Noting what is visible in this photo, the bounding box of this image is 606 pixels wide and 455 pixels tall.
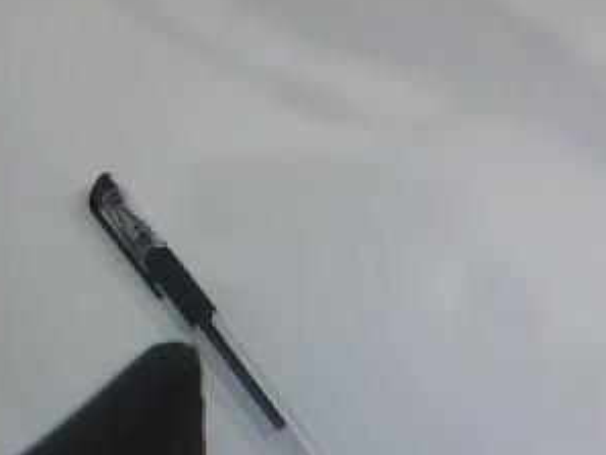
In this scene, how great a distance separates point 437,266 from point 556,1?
17.1cm

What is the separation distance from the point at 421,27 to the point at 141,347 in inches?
7.69

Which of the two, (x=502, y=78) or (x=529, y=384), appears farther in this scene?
(x=502, y=78)

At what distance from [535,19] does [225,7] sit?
0.144 metres

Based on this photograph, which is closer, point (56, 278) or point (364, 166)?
point (56, 278)

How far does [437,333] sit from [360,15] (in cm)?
16.1

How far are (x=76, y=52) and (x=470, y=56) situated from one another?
0.167 meters

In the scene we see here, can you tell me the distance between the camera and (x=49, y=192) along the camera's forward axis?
376mm

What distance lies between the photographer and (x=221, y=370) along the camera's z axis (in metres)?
0.343

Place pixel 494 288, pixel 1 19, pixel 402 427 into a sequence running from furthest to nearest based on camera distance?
pixel 1 19
pixel 494 288
pixel 402 427

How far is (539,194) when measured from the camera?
399mm

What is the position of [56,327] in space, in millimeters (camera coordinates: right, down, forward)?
(-80, 32, 346)

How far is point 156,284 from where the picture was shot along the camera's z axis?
0.356m

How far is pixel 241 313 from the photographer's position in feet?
1.169

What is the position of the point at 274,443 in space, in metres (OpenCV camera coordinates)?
(-0.008, 0.068, 0.331)

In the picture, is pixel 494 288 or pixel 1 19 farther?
pixel 1 19

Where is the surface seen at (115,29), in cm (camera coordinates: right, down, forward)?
(-7.7, -8.2, 42.4)

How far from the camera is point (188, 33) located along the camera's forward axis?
1.403ft

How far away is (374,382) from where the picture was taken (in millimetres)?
346

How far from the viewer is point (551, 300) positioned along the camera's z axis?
0.372 m

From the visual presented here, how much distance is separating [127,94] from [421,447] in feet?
0.587

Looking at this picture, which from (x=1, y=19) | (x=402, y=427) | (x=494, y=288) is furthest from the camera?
(x=1, y=19)

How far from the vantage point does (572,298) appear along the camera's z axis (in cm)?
37.3
